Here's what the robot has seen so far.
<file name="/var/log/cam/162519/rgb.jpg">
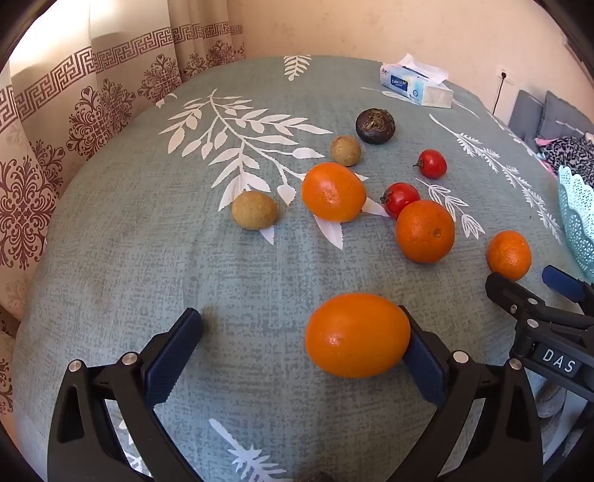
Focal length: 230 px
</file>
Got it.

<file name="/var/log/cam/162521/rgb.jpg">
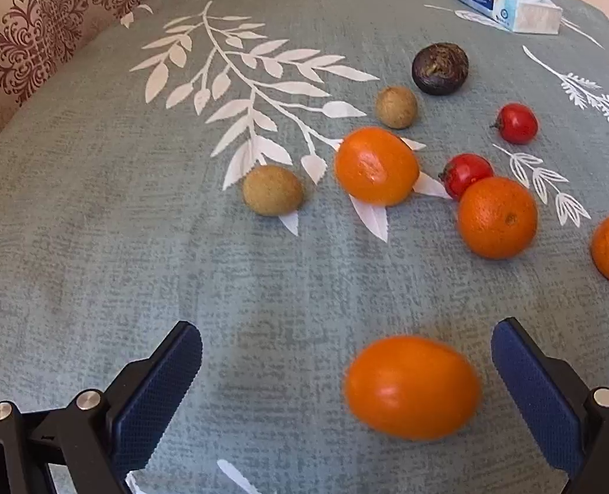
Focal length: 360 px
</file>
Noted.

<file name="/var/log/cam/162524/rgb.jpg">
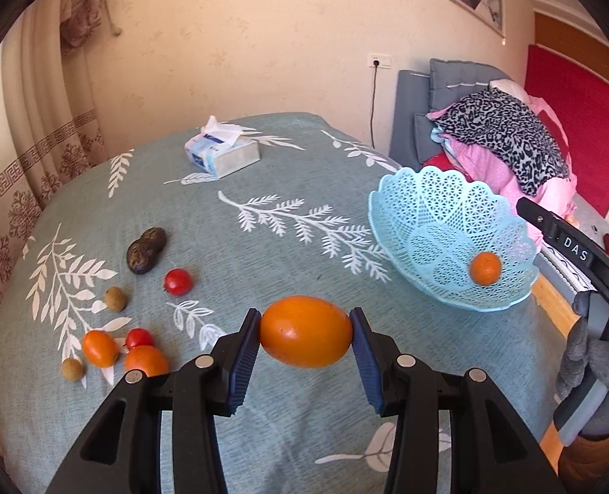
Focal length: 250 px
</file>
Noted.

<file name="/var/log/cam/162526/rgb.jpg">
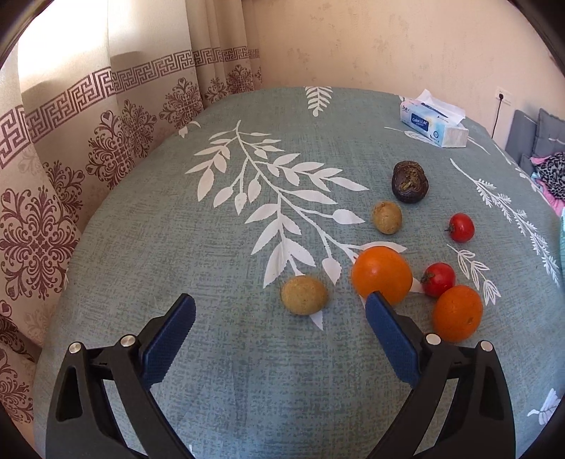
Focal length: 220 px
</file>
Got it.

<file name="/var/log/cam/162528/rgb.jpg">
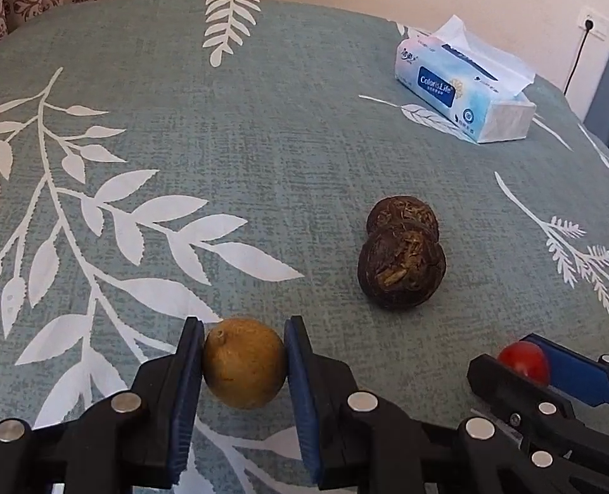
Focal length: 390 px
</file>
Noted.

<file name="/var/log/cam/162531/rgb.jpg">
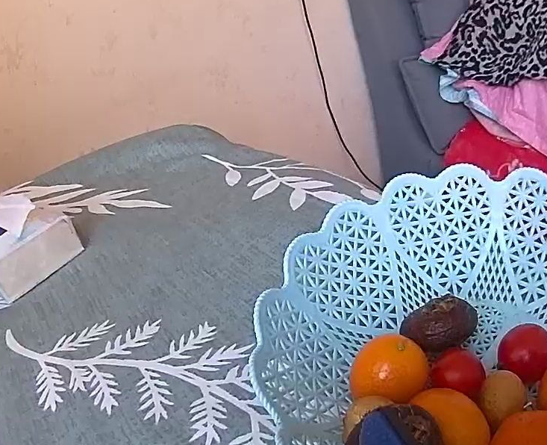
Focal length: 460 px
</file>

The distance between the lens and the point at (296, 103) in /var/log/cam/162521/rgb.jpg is 23 cm.
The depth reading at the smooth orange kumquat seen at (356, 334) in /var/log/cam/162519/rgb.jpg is 8 cm.
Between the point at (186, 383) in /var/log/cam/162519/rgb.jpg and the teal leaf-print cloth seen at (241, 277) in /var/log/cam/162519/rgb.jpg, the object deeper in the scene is the teal leaf-print cloth seen at (241, 277) in /var/log/cam/162519/rgb.jpg.
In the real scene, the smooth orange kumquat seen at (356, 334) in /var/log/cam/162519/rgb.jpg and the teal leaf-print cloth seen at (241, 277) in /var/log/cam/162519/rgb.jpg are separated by 7 cm, point to point.
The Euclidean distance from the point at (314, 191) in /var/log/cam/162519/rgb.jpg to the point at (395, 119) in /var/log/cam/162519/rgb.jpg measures 21 cm.
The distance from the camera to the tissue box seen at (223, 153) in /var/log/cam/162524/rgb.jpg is 37 cm.
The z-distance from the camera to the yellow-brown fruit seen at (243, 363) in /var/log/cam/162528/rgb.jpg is 11 cm.
